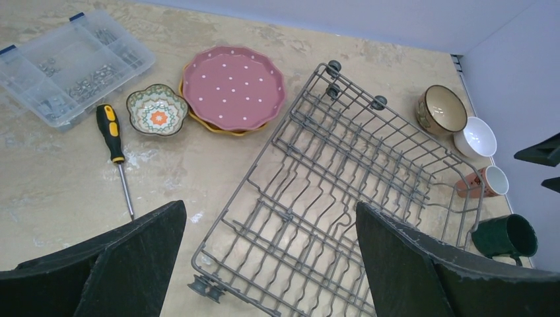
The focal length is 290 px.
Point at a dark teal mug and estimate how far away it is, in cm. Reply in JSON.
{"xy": [504, 237], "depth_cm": 58.8}
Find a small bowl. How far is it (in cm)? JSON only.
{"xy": [158, 108], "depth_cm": 50.8}
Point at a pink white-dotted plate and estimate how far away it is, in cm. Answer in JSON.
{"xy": [234, 92], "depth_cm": 55.4}
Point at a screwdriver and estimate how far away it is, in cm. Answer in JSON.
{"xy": [107, 120], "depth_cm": 45.9}
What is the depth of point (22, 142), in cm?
43.4
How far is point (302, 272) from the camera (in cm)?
50.1
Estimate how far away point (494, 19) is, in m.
0.791
